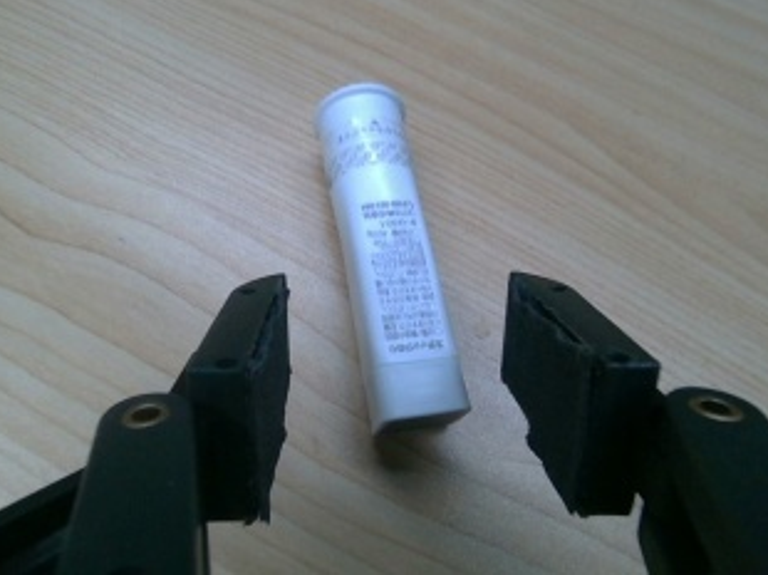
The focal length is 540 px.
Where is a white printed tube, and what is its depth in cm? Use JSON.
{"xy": [407, 350], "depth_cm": 11.7}
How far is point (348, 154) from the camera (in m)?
0.14
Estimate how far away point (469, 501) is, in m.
0.12
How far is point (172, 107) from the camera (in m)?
0.17
